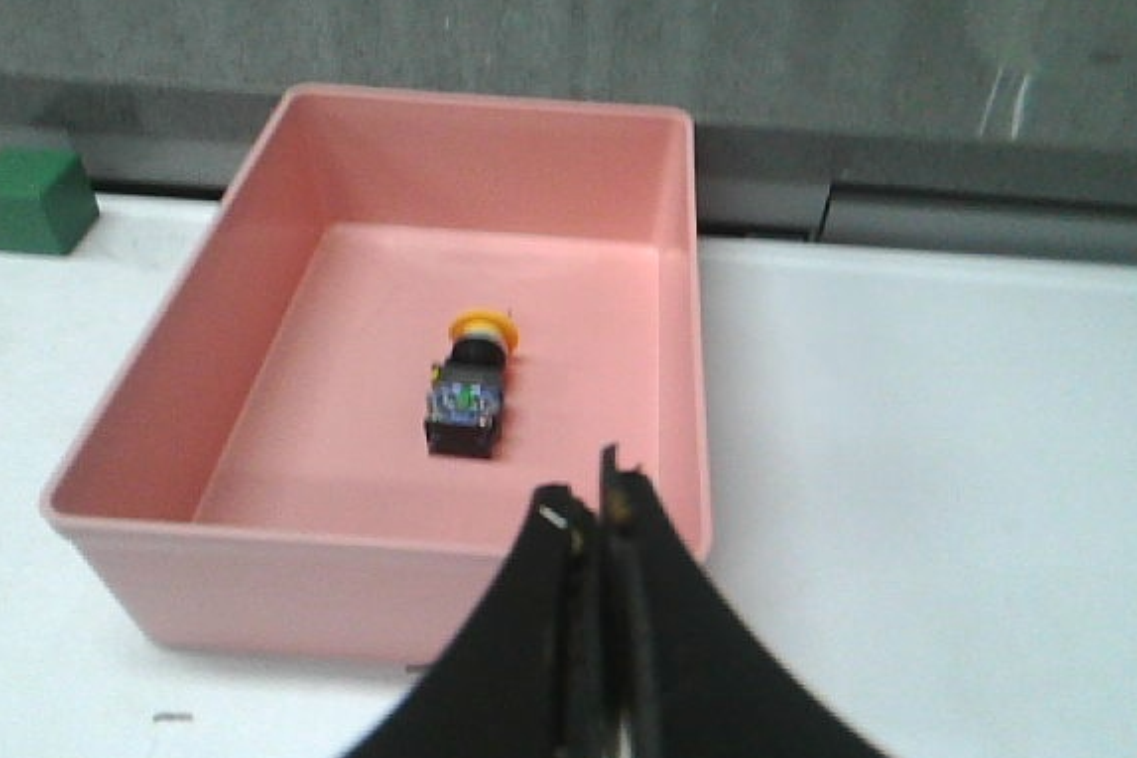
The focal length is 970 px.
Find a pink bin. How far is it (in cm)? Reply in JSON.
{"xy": [254, 495], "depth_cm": 47.8}
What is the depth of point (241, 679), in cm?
41.5
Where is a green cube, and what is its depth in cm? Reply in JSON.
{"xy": [30, 201], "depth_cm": 57.6}
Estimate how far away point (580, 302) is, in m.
0.595
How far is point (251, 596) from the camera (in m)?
0.379
